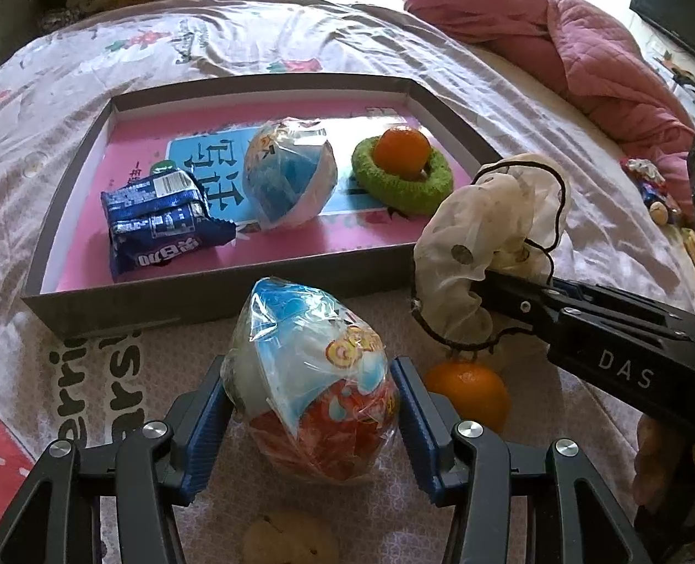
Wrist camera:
**Can you tell if the blue snack packet at column 157, row 223 is more than 0.08 metres away from the camera?
(A) Yes (B) No**
A

**Determine the distance from the walnut at column 289, row 548 to the blue snack packet at column 157, row 223.
(A) 0.27 metres (B) 0.15 metres**
B

**Depth-wise, which is further back, pixel column 137, row 152 or the walnut at column 289, row 548?
(A) pixel column 137, row 152 (B) the walnut at column 289, row 548**
A

